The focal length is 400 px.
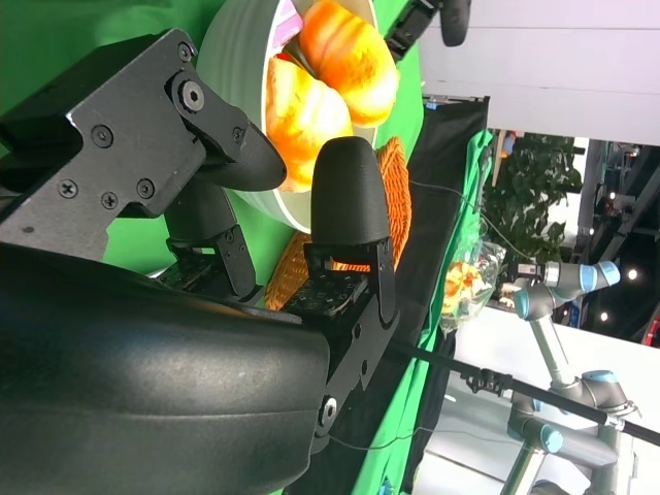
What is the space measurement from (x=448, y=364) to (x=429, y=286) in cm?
20.7

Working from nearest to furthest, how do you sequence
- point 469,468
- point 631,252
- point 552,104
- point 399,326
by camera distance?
point 399,326 < point 469,468 < point 552,104 < point 631,252

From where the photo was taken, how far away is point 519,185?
422.9 centimetres

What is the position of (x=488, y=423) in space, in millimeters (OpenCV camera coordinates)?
(616, 712, 1599)

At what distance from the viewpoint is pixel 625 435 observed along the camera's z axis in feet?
4.79

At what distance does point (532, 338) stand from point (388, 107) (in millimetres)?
1912

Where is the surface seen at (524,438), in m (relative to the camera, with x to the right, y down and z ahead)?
(0.631, 0.642, 1.323)

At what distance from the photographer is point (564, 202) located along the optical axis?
422.9 cm

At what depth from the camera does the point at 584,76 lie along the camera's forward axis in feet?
7.00

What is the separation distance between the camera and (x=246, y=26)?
22.6cm

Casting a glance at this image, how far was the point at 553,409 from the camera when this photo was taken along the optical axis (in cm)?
149.4

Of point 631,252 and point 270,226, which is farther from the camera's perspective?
point 631,252

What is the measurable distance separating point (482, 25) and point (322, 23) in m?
2.26

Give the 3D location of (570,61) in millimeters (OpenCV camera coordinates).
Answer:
(1247, -980, 2096)

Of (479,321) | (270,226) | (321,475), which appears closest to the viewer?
(270,226)

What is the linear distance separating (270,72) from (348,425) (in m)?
0.78

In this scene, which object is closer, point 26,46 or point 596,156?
point 26,46

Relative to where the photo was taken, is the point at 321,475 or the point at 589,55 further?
the point at 589,55

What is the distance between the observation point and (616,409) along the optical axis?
1422mm

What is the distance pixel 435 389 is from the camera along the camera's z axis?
1243 mm

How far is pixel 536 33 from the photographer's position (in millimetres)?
2056

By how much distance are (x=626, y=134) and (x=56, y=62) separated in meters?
2.85

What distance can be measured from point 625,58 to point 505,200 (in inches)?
90.67
